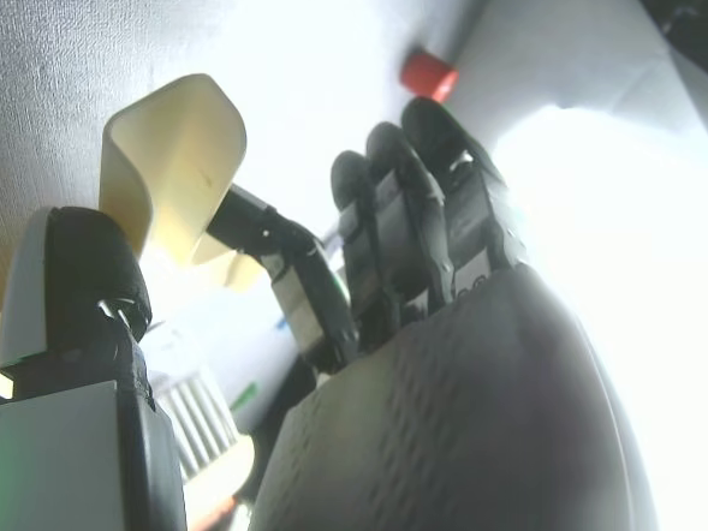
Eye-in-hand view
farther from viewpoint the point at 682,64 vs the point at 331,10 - The point at 682,64.
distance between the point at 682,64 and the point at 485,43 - 15 centimetres.
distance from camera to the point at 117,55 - 14 centimetres.
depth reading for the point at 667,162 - 29 centimetres.
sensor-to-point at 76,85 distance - 13 centimetres.
